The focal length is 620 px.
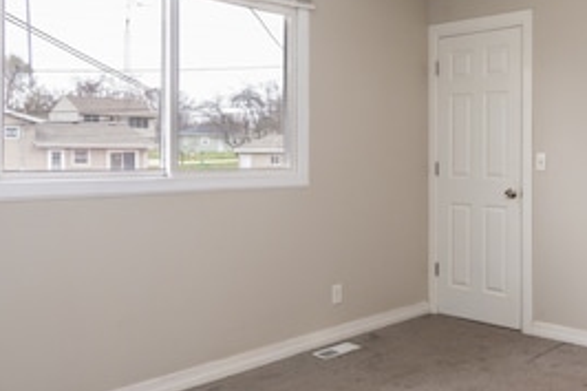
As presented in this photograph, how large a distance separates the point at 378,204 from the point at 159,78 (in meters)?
1.69

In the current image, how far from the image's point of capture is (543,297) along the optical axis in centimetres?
389

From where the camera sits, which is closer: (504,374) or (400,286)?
(504,374)

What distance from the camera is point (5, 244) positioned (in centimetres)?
286

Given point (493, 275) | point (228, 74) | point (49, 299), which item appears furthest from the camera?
point (493, 275)

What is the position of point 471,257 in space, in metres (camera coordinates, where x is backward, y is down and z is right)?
(-4.32, 0.44, 1.28)

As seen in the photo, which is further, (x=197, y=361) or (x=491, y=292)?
(x=491, y=292)

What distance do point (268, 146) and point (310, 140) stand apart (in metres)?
0.27

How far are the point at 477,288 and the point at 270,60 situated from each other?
2117 millimetres

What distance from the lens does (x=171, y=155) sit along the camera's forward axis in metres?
3.35

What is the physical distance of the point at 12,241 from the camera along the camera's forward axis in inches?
113

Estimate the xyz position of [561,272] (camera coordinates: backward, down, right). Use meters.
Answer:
(-3.78, 0.50, 1.73)

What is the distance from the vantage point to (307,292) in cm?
389

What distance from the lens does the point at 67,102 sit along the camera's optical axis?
3035mm

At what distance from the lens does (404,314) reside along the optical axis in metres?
4.42

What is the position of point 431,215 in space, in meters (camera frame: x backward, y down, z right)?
(-4.57, 0.15, 1.05)

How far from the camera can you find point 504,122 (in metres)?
4.05

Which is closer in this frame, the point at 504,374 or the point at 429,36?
the point at 504,374

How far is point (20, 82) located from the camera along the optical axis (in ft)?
9.56

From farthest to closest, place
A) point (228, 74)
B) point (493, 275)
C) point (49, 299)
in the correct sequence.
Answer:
point (493, 275), point (228, 74), point (49, 299)

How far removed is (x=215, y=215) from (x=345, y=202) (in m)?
0.94

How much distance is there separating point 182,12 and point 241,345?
181 centimetres

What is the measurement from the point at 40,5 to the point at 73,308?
1333mm
